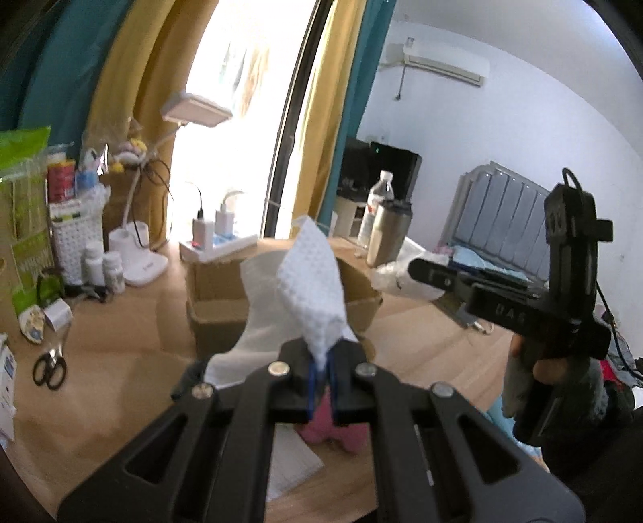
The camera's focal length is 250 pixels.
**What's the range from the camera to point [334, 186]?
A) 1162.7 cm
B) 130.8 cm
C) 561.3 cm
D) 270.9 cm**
B)

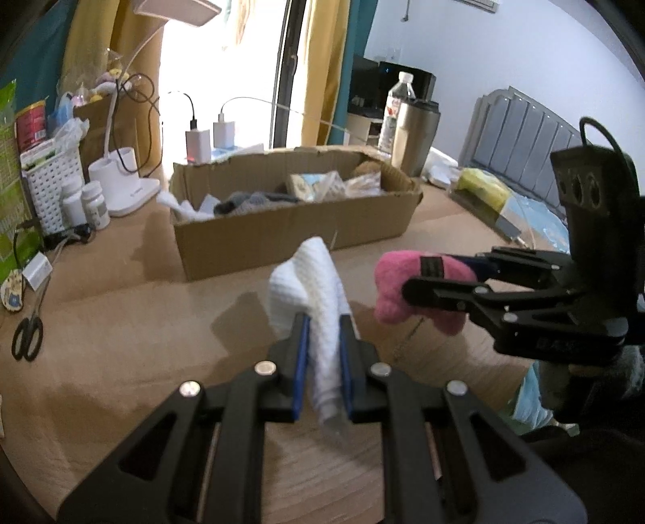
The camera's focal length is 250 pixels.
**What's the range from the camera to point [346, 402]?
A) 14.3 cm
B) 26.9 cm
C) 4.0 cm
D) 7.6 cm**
D)

